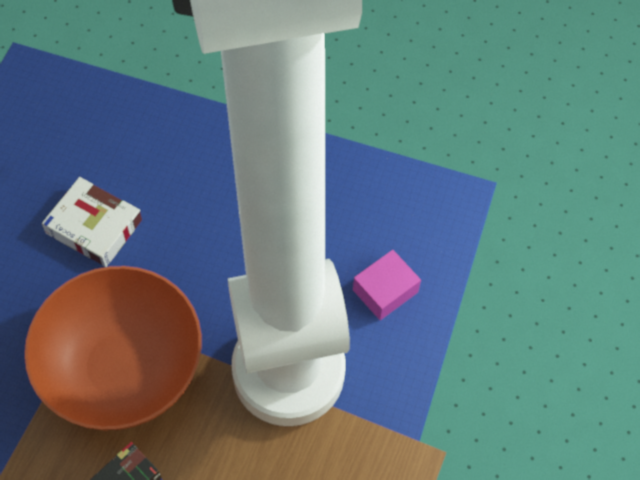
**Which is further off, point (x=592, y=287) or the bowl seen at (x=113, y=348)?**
Point (x=592, y=287)

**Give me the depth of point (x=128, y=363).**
Approximately 1184 mm

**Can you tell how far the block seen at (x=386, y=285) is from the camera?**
Approximately 1204 mm

